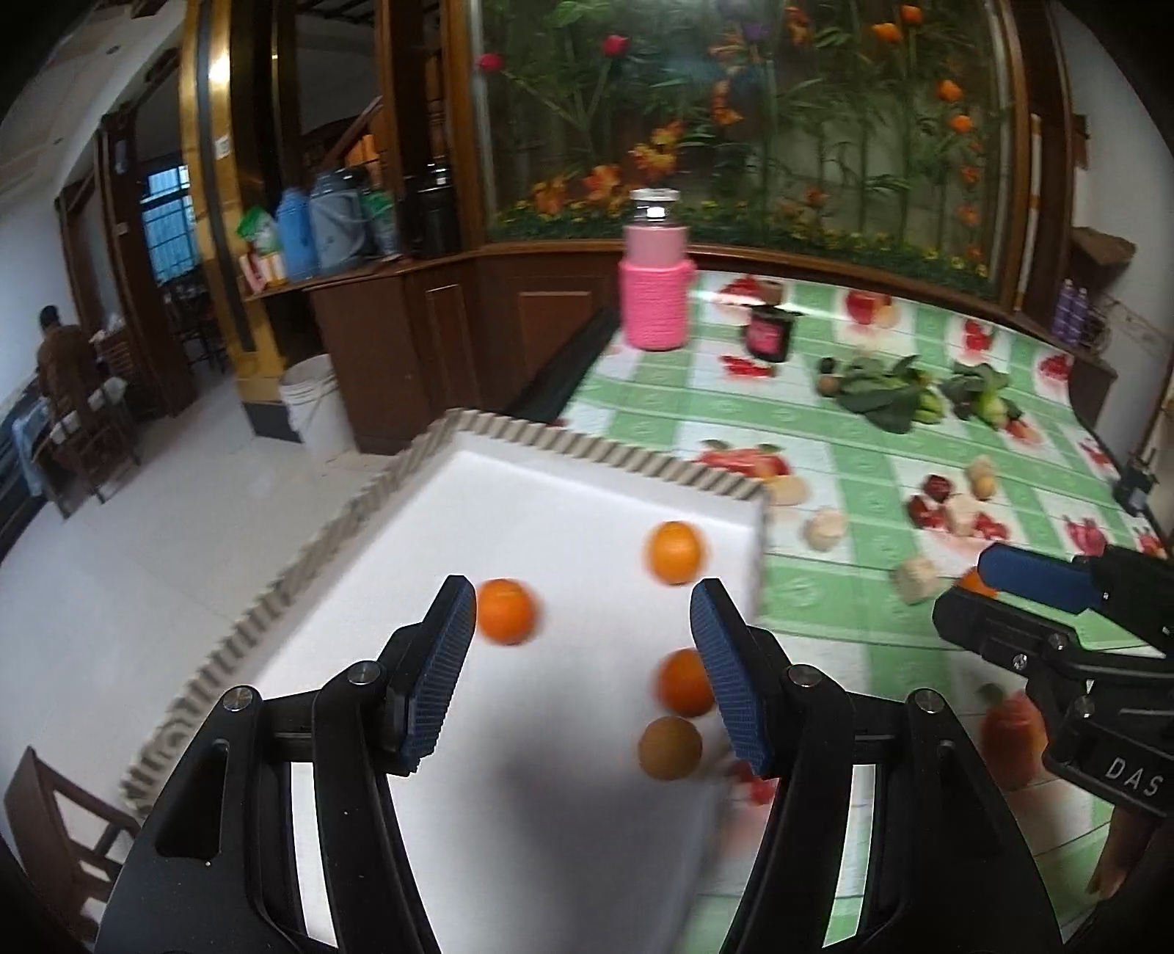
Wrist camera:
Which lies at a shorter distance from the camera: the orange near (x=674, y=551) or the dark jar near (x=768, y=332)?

the orange

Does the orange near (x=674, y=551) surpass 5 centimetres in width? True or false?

false

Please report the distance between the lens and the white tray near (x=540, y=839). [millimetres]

137 millimetres

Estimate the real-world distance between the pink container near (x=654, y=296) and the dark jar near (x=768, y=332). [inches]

5.4 inches

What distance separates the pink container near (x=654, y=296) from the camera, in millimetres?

463 millimetres

